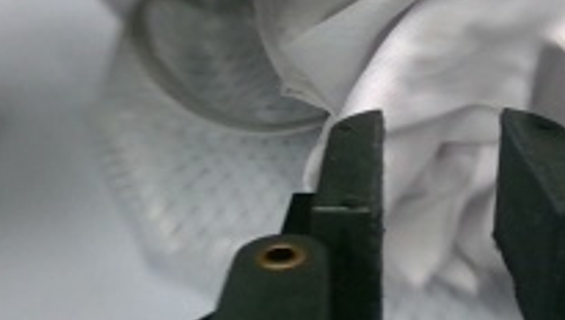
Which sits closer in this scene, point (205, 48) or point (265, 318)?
point (265, 318)

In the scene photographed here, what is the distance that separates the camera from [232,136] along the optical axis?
0.196m

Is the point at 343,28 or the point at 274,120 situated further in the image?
the point at 274,120

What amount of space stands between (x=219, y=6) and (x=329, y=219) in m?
0.170

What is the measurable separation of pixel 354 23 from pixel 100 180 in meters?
0.104

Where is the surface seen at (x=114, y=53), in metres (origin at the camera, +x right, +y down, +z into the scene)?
(-0.060, -0.039, 0.230)

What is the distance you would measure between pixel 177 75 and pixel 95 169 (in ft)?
0.140

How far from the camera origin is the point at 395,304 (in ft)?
0.500

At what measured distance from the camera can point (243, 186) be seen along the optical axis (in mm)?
183

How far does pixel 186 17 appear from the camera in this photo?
23.0 centimetres

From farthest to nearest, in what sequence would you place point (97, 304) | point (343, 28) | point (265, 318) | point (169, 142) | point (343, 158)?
point (169, 142), point (97, 304), point (343, 28), point (343, 158), point (265, 318)

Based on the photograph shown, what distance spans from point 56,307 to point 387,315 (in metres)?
0.084

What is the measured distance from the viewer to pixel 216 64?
0.711ft

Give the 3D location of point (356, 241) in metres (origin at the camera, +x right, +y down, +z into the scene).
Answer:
(0.010, 0.010, 0.076)

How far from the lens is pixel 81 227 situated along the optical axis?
18.3cm

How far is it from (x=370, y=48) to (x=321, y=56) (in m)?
0.017

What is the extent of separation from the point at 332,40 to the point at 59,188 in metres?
0.104

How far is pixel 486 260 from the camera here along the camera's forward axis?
0.482 ft

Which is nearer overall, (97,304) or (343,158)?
(343,158)

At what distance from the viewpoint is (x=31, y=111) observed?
8.55 inches

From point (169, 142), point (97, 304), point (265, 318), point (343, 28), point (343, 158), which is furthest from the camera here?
point (169, 142)

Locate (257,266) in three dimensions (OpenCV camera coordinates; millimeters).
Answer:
(-2, 12, 70)

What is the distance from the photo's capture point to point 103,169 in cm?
19.5
